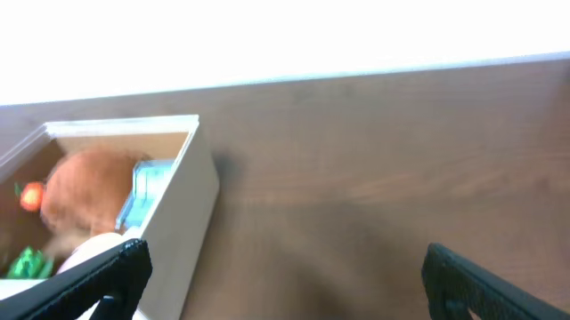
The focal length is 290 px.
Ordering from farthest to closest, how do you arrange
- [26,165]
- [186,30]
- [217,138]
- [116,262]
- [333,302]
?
[186,30]
[217,138]
[26,165]
[333,302]
[116,262]

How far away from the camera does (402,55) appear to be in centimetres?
55.2

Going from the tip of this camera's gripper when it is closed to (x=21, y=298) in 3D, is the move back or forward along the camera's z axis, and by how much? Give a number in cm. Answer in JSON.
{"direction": "back", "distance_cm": 3.7}

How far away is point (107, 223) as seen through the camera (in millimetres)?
291

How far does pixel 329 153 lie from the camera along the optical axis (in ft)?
1.313

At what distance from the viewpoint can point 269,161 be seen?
399 millimetres

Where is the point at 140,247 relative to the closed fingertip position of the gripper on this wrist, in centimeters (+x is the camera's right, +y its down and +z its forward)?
(-4.7, -0.5, 0.0)

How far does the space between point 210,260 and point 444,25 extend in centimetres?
54.9

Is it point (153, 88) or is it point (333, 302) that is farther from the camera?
point (153, 88)

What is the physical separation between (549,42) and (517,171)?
0.374 metres

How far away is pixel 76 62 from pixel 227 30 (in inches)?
12.54

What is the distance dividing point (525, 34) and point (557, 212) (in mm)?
401

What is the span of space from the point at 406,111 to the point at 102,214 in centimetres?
43.5

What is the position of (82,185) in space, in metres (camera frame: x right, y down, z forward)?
(-0.193, 0.026, 0.277)

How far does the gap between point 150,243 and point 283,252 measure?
132 mm

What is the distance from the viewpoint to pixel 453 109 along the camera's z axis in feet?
1.478

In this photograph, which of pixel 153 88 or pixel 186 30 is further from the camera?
pixel 153 88

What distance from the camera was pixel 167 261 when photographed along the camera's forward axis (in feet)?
0.751

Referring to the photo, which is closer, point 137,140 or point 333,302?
point 333,302

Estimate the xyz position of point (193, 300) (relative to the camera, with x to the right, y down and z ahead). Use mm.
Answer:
(-81, 129, 261)

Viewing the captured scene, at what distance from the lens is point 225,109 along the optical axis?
51.6cm

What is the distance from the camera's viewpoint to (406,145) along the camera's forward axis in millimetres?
398

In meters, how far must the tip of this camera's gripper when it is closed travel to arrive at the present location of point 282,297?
0.184

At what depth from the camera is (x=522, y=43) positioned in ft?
1.757

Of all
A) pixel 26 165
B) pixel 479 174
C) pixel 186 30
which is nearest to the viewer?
pixel 26 165

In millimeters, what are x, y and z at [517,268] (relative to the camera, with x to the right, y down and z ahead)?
(209, 98, 255)

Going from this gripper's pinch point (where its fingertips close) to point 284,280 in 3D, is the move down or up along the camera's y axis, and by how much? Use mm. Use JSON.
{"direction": "down", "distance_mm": 78}
